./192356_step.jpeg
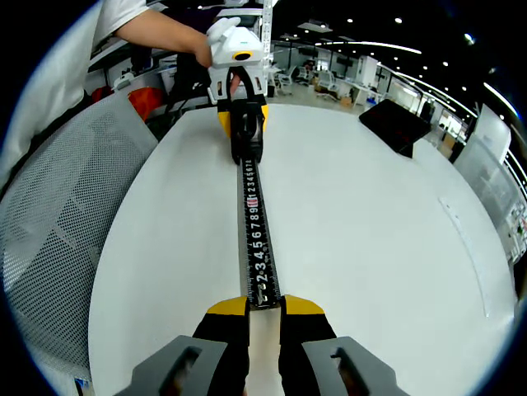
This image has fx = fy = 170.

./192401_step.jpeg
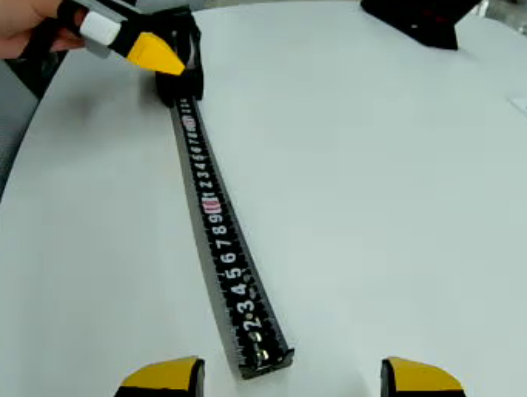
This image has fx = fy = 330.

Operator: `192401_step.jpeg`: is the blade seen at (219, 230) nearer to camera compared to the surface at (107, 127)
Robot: yes
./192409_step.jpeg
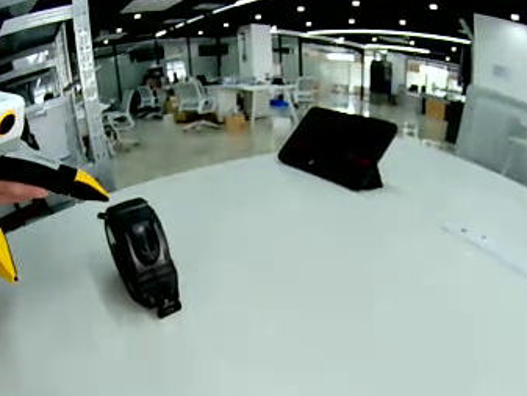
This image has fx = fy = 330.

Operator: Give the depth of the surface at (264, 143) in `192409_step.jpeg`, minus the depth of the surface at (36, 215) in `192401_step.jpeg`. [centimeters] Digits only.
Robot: 366.3
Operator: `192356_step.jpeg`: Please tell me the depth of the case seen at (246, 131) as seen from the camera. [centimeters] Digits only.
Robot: 21.1
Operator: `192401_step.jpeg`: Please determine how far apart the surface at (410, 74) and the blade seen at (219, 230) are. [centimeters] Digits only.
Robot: 31.1
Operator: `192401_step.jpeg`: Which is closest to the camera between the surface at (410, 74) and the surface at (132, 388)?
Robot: surface at (132, 388)
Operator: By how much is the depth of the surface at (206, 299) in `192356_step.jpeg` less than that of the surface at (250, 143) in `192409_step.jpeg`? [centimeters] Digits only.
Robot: 374.5
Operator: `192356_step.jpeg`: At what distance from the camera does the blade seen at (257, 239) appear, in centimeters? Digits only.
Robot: 14.7
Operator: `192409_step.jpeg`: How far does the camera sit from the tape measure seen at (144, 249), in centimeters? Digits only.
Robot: 27.0
